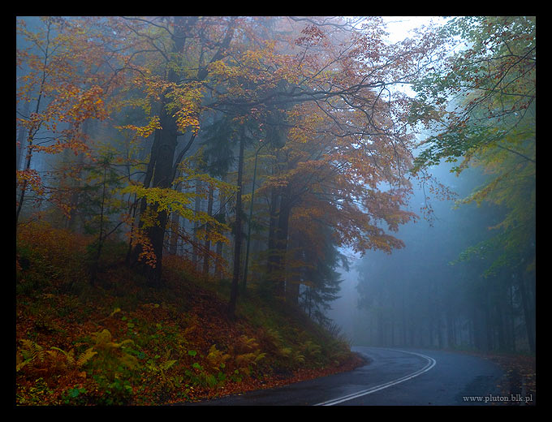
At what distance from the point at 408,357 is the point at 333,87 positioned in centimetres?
1863

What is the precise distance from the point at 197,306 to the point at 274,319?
4.84 metres

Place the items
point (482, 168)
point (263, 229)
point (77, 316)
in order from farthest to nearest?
point (482, 168) → point (263, 229) → point (77, 316)

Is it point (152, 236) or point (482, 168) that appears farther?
point (482, 168)

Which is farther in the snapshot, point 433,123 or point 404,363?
point 404,363

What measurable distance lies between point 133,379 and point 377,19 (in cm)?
1274

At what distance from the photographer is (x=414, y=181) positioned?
32.0m

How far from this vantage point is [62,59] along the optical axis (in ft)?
35.2

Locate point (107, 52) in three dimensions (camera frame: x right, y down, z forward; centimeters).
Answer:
(-618, -582, 1274)

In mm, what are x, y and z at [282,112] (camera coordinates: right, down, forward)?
(273, -3895, 13719)

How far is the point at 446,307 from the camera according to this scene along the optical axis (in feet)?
125

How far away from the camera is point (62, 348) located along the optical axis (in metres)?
8.38

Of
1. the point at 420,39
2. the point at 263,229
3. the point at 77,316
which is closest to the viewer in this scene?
the point at 77,316

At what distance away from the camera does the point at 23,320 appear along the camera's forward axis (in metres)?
8.66

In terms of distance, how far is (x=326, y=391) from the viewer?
9773mm

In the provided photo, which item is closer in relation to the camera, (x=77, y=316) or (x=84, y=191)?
(x=77, y=316)

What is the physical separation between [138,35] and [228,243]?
27.6 ft

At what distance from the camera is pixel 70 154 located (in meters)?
21.3

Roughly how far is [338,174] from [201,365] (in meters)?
11.7

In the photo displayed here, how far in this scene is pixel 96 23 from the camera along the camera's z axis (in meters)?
12.1

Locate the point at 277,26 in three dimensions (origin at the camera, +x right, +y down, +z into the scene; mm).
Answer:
(62, -9379, 17641)

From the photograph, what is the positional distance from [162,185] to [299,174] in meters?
7.98

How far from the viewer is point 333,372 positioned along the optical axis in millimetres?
14844
